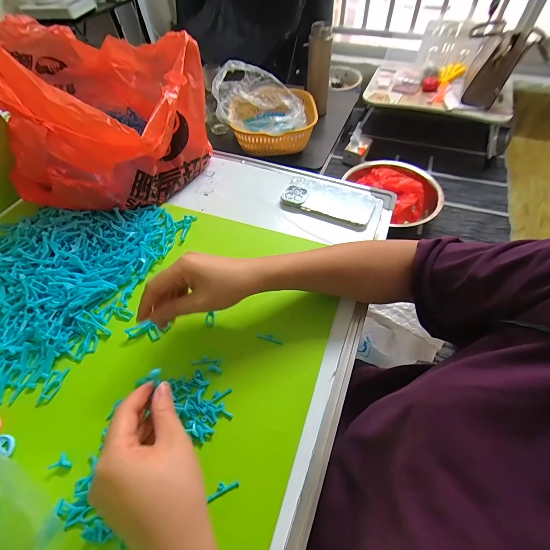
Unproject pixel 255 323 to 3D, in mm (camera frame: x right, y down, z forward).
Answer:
(-26, 64, 390)

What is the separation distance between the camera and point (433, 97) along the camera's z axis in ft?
4.004

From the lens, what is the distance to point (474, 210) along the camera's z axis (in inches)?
45.54

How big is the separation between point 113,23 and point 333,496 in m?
1.898

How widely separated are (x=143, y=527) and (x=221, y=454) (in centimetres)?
11.2

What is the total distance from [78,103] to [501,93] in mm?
1556

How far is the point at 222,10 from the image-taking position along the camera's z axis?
1275 millimetres

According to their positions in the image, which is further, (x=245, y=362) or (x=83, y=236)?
(x=83, y=236)

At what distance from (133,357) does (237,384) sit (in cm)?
13.7

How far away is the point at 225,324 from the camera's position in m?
0.392

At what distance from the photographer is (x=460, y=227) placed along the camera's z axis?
112.7 centimetres

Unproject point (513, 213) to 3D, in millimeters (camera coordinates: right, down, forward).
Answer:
(919, -238, 1131)

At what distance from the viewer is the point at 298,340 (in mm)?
384

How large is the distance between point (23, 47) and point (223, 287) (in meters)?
0.574

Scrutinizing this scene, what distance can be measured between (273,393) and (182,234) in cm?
28.7

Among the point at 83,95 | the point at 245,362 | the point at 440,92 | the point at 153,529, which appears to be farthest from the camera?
the point at 440,92

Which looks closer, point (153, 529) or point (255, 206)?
point (153, 529)

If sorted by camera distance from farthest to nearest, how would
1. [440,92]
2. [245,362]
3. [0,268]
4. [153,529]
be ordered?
[440,92] > [0,268] > [245,362] > [153,529]

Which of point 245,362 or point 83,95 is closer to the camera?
point 245,362

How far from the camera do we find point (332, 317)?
1.299 feet

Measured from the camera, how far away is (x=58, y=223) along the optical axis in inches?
18.15

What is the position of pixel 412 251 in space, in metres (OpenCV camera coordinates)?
(0.180, -0.031, 0.385)

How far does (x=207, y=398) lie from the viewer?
0.335 metres
